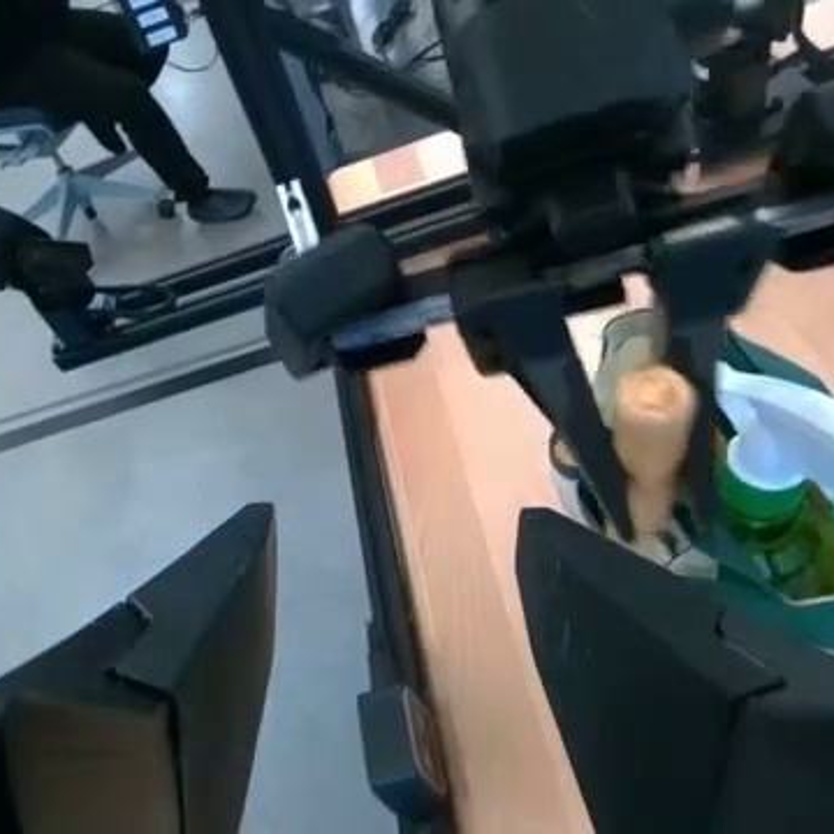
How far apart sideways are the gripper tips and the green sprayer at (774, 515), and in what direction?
Right: 0.152 m.
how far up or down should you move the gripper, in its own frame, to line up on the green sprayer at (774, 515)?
Down: 0.077 m.
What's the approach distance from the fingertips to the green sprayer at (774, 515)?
0.150 m.
